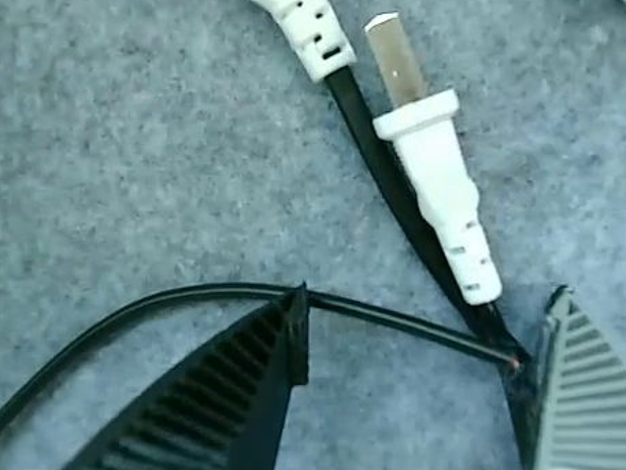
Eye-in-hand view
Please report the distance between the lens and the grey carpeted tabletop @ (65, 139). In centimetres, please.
13.8 centimeters.
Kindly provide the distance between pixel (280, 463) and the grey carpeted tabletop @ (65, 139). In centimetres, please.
8.4 centimeters.
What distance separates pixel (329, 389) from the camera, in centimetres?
12.9 centimeters.
